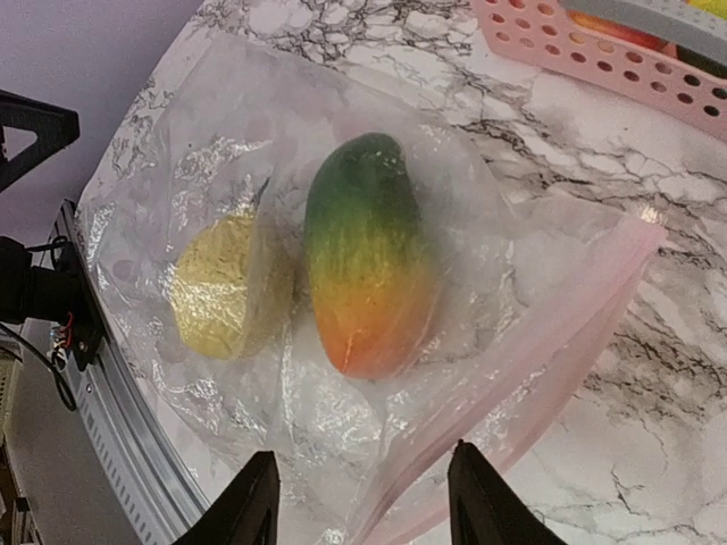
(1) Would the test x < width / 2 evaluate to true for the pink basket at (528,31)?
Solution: no
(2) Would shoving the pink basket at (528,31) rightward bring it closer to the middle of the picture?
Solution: no
